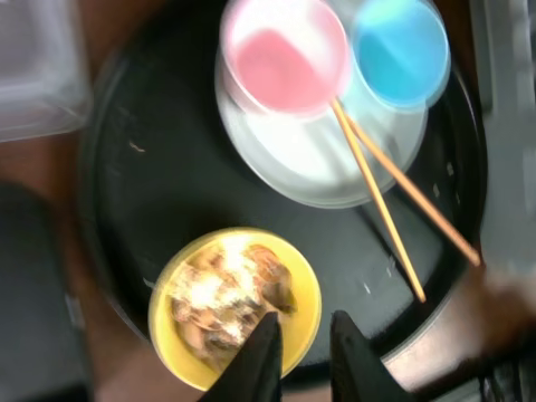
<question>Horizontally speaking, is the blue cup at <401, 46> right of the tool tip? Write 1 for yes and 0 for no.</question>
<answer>1</answer>
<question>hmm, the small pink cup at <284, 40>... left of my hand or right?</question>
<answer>left</answer>
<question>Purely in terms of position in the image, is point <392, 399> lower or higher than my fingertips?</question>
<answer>lower</answer>
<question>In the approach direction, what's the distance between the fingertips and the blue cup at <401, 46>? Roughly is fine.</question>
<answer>9 inches</answer>
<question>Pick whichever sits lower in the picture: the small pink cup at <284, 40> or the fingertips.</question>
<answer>the fingertips</answer>
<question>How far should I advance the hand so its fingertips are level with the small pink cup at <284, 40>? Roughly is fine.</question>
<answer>8 inches</answer>
